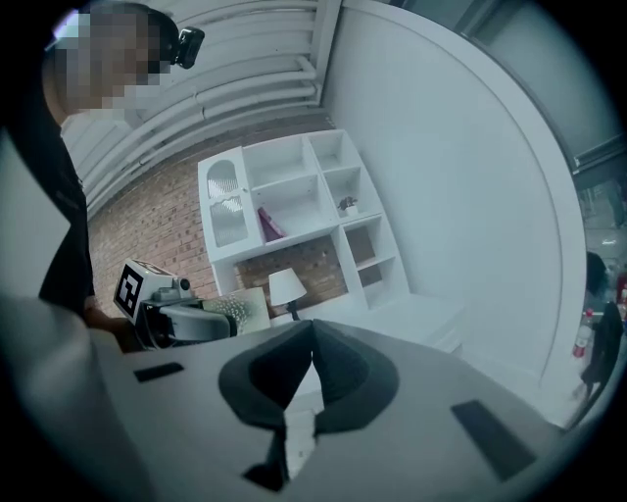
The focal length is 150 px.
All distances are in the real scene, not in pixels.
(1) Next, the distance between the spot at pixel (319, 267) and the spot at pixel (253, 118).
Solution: 58.9 inches
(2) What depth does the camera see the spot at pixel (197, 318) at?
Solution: 4.1 inches
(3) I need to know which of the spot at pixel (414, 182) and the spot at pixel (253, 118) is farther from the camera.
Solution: the spot at pixel (253, 118)
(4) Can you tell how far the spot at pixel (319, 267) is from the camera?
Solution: 40.4 inches
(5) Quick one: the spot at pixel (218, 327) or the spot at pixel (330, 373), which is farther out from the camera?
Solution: the spot at pixel (218, 327)
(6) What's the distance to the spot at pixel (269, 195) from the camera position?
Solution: 33.3 inches
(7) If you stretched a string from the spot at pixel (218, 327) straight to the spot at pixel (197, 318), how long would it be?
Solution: 0.8 inches
